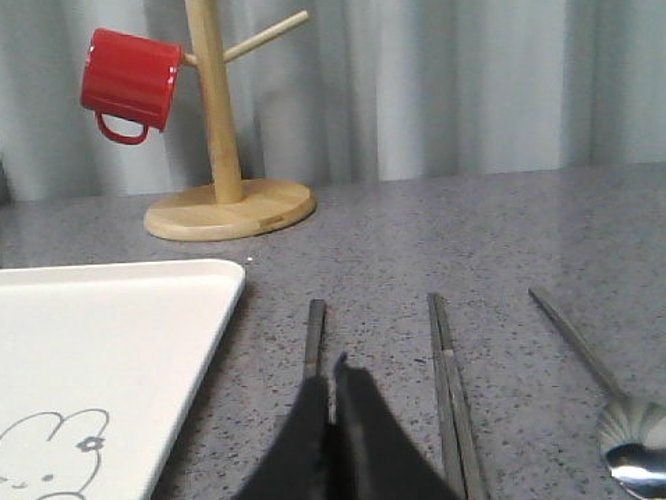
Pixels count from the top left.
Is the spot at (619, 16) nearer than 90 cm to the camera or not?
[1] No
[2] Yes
[2] Yes
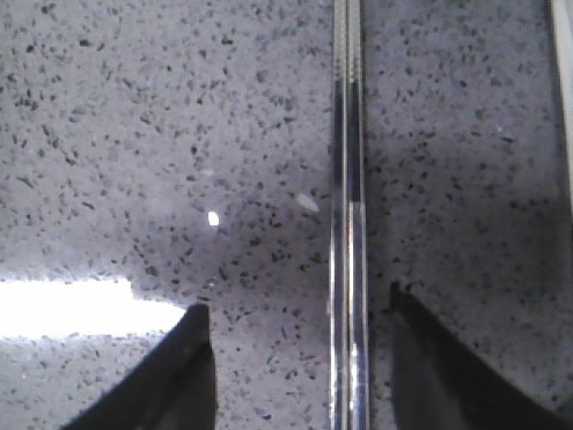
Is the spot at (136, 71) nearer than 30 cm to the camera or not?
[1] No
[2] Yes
[2] Yes
